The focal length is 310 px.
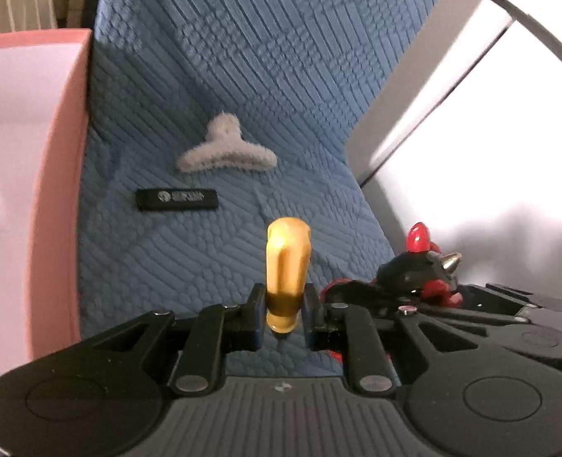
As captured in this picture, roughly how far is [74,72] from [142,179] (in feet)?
0.451

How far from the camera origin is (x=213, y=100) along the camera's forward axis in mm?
331

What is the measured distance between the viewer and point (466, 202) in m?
0.389

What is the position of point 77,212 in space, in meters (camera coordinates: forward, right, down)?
(0.244, -0.186, -0.013)

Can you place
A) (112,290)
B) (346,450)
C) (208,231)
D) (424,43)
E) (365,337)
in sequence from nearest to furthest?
1. (346,450)
2. (365,337)
3. (112,290)
4. (208,231)
5. (424,43)

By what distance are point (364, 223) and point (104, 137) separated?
0.331 metres

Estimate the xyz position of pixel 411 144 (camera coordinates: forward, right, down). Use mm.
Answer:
(482, 219, -139)

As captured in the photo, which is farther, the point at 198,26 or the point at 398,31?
the point at 398,31

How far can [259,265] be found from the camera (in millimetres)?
301

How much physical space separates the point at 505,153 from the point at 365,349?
401 mm

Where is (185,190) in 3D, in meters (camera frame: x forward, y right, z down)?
(0.306, -0.097, -0.038)

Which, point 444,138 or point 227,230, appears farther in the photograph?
point 444,138

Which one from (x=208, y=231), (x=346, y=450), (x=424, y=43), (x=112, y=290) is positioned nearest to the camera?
(x=346, y=450)

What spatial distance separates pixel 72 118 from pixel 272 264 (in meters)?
0.213

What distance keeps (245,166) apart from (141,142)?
124mm

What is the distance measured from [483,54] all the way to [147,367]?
0.518m

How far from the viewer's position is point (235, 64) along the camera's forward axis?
0.991ft

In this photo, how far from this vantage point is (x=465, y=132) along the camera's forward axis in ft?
1.276

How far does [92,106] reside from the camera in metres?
0.268

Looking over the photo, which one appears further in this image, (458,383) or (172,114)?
(172,114)

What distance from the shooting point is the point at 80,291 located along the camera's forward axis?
0.213 meters

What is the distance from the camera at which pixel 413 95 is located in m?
0.449

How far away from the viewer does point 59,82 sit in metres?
0.240
